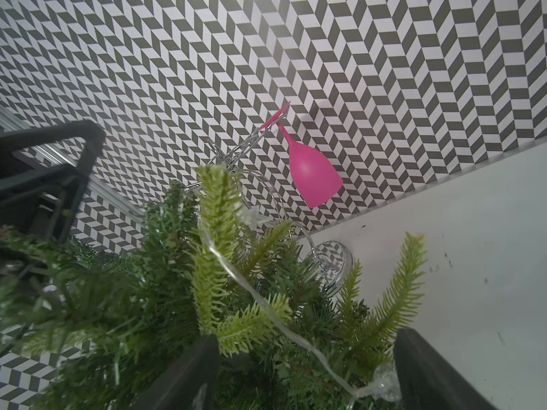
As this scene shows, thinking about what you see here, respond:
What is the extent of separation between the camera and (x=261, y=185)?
637 mm

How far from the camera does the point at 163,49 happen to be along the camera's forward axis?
18.47 inches

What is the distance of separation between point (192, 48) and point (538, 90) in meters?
0.598

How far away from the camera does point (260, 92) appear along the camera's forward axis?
474 millimetres

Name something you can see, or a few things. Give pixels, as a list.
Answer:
- clear string light [385, 384]

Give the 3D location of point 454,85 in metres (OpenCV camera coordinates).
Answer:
(0.306, -0.188, 0.380)

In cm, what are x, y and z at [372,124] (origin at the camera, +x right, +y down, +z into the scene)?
(20.0, -15.2, 46.0)

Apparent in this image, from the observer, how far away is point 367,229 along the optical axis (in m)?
0.523

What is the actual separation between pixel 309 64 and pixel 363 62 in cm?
9.3

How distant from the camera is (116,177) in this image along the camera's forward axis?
79.2 centimetres

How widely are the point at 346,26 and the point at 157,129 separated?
491 millimetres

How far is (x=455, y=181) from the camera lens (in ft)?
1.482

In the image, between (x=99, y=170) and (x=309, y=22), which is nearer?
(x=309, y=22)

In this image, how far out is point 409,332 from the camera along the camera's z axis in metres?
0.087

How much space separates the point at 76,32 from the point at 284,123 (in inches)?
18.26

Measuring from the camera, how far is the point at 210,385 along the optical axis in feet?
0.288

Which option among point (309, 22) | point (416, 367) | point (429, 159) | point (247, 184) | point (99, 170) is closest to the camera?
point (416, 367)

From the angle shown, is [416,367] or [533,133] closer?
[416,367]
